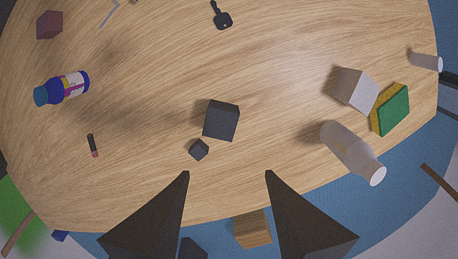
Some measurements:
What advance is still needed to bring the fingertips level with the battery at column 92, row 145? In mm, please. 136 millimeters
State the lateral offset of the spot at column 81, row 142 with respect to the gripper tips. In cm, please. Left by 32.2 centimeters
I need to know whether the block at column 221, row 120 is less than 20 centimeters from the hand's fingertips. Yes
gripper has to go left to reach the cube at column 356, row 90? No
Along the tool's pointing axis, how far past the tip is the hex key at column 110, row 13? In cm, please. 13.4 centimeters
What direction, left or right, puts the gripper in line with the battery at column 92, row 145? Left
